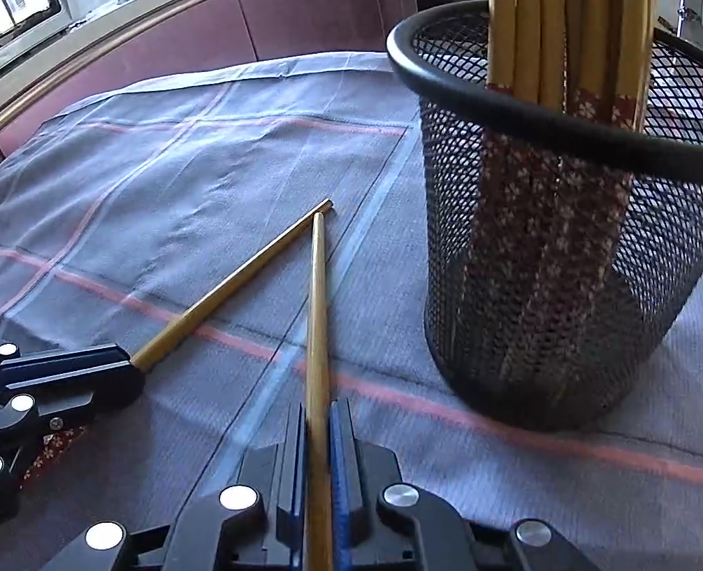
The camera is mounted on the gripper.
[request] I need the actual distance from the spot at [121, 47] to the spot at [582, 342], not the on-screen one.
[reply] A string stretched from the spot at [121, 47] to the spot at [582, 342] would measure 85.6 centimetres.
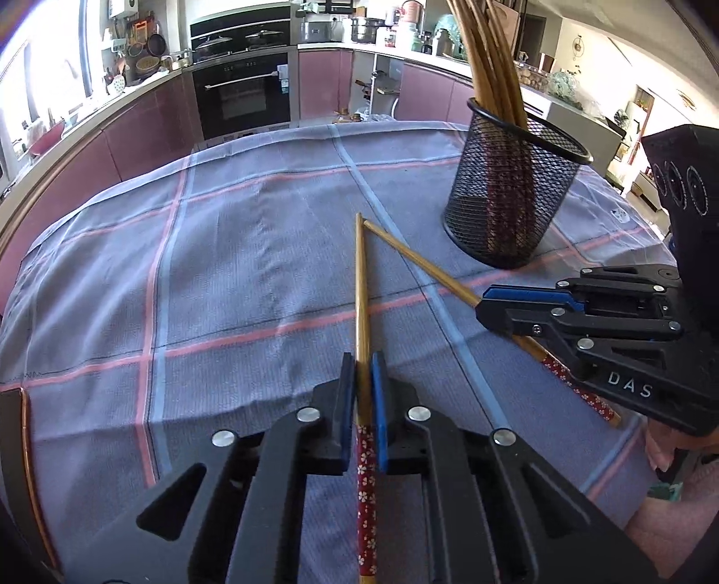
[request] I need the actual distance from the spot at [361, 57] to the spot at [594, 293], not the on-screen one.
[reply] A string stretched from the spot at [361, 57] to the spot at [594, 293] would measure 196.6 centimetres.
